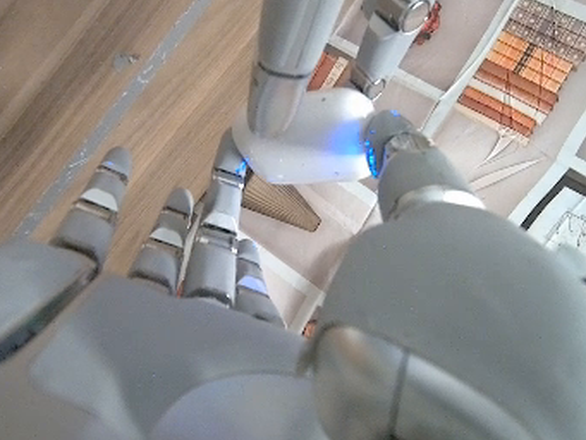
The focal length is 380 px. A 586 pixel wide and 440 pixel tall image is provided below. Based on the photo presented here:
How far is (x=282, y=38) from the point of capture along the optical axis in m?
0.104

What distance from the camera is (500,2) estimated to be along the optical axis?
0.579 metres

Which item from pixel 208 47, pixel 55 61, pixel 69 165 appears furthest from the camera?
pixel 208 47

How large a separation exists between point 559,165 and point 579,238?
87mm

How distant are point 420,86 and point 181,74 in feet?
1.184

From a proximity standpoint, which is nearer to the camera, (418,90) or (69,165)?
(69,165)

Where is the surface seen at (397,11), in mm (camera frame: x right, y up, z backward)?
(37, 71, -144)

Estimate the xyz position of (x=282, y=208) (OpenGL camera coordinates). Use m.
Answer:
(-0.018, 0.016, -0.559)

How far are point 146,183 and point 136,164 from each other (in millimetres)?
42

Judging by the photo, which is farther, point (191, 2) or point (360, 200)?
point (360, 200)

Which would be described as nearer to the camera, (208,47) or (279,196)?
(208,47)

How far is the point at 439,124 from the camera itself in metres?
0.556

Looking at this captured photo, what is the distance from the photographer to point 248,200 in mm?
556

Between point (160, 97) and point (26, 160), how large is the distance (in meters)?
0.131

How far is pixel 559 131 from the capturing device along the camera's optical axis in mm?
544

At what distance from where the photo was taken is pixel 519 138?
1.778 ft

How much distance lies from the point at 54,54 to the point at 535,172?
555 mm

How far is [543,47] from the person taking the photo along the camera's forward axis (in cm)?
56.3

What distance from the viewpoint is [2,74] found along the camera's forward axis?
0.213 metres

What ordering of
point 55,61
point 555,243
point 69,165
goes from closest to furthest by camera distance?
point 55,61 < point 69,165 < point 555,243

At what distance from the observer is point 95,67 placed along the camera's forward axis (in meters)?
0.267

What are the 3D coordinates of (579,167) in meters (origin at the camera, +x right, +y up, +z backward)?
(0.356, 0.062, -0.530)
